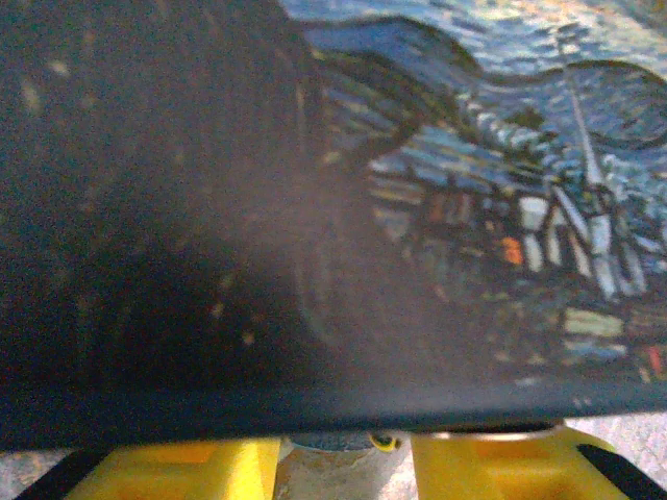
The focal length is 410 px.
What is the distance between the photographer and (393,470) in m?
0.10

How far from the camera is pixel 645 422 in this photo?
0.482 feet

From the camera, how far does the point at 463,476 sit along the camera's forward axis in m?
0.06

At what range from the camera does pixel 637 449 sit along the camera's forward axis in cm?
14.2

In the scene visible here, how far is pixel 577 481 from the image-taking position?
2.13 inches

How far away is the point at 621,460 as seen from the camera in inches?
2.35

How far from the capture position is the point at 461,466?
0.189 ft
